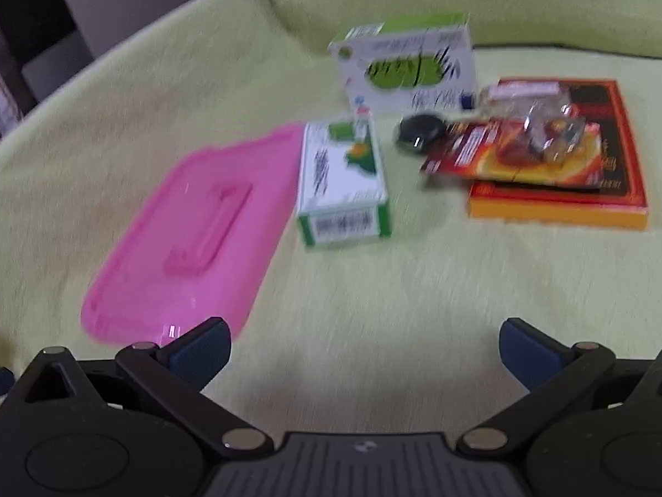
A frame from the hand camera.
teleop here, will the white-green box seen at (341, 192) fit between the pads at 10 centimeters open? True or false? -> true
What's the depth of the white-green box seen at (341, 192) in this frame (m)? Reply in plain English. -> Looking through the camera, the white-green box seen at (341, 192) is about 0.257 meters away.
